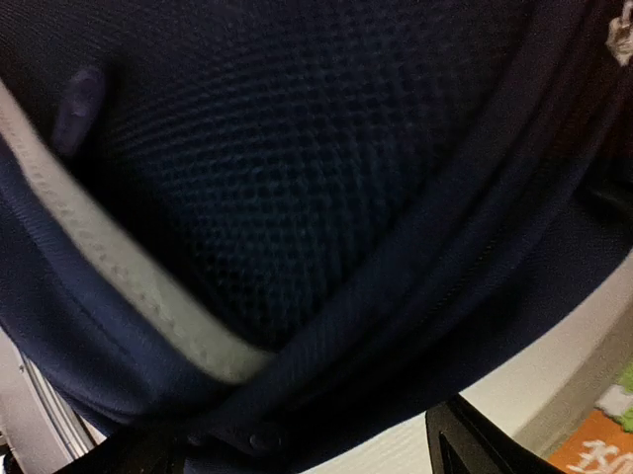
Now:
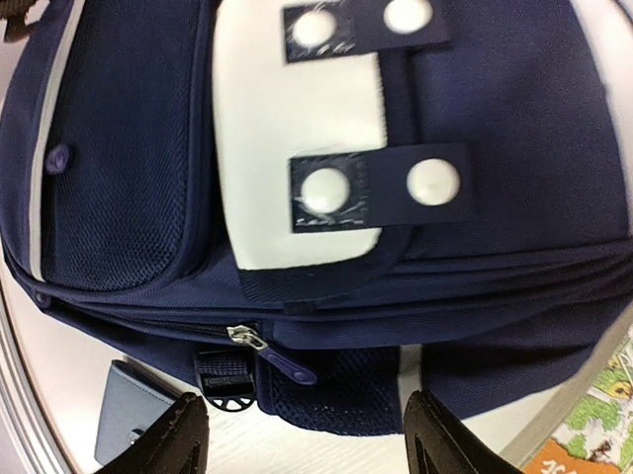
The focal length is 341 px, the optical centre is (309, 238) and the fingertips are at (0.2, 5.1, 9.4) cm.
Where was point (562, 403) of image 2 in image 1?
[612, 351]
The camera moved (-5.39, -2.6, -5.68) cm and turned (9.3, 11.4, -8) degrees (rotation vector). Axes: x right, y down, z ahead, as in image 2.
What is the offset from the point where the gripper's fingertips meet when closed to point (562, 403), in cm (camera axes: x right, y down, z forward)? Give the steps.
Match in image 1: (612, 351)
Lens distortion: too large to triangulate
Depth ≈ 15.1 cm
Right of the camera ≈ 15.4 cm
Down from the camera ≈ 10.1 cm
Offset = (right, down, depth) − fingertips = (15.4, 10.1, 15.1) − (0.2, 5.1, 9.4) = (15.2, 5.0, 5.7) cm
Between the fingers? no
